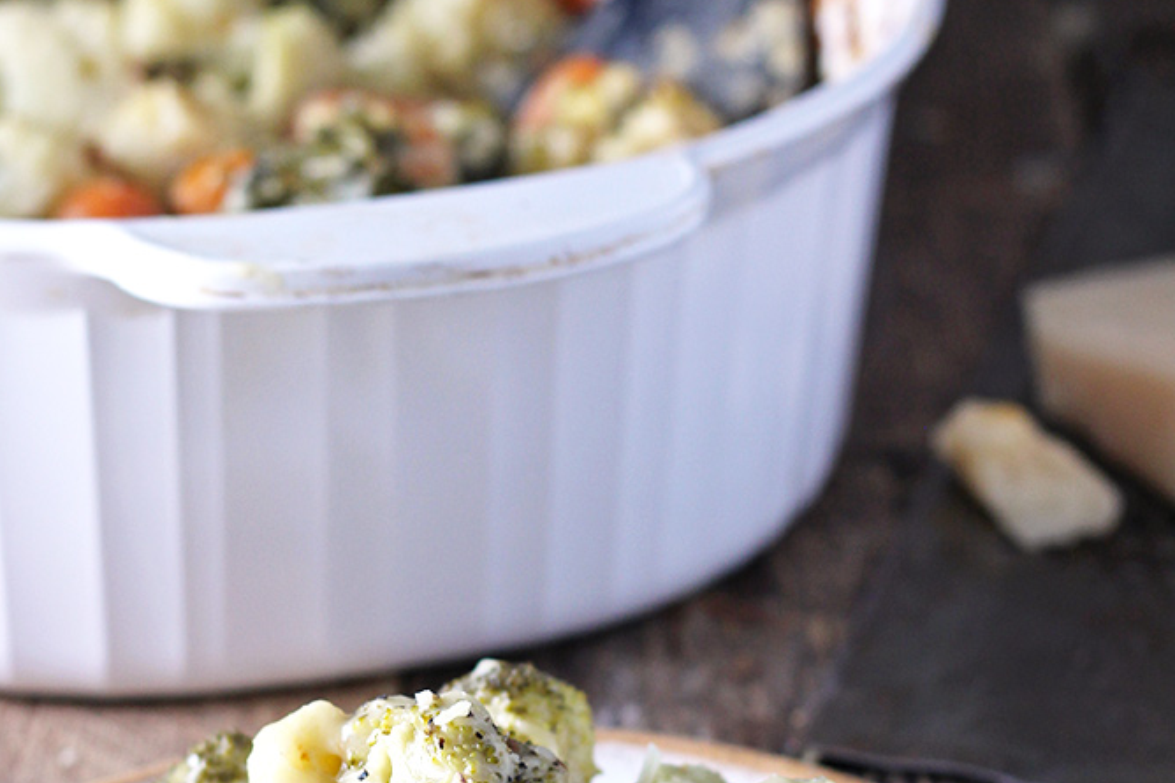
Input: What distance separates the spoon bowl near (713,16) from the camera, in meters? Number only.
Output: 0.774
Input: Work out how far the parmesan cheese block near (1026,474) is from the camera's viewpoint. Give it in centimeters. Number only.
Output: 74.3
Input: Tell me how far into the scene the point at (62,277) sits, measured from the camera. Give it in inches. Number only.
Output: 23.3
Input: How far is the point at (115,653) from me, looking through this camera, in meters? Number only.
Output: 0.655
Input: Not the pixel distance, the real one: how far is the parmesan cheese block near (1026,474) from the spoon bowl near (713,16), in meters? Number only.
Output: 0.132
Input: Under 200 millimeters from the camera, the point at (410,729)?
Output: no
